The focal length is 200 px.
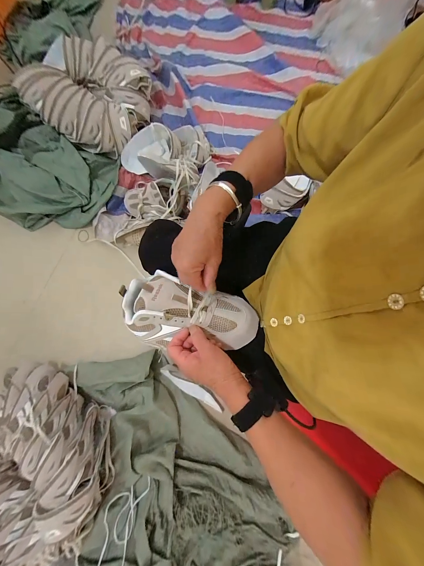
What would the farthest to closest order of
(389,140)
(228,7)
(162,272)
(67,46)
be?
(228,7), (67,46), (162,272), (389,140)

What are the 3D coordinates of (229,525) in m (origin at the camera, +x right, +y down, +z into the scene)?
(0.050, 0.697, 0.595)

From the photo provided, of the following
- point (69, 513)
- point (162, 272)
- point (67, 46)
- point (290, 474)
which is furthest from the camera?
point (67, 46)

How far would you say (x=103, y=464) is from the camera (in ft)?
2.052

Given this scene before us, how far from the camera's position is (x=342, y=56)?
88.1 cm

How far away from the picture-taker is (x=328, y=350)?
218mm

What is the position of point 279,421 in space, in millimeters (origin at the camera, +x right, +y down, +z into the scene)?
(86, 175, 261)

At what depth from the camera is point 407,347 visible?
151 millimetres

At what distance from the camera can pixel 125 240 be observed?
0.787 m

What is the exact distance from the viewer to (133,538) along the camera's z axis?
1.929 ft

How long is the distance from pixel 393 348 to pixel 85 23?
161.1 centimetres

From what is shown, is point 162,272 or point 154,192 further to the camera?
point 154,192

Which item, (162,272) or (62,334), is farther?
(62,334)

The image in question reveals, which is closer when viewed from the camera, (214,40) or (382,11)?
(382,11)

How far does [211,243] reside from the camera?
27.5 cm

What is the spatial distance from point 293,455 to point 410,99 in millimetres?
339

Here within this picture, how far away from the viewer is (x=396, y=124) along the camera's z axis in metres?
0.157

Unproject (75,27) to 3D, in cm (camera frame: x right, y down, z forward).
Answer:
(-62.6, -117.3, 91.8)

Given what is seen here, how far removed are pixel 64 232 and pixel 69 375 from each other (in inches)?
20.99

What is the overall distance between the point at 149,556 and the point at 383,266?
2.976ft

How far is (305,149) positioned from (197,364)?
328mm

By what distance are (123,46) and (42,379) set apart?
1454mm

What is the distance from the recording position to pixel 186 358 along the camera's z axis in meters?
0.309
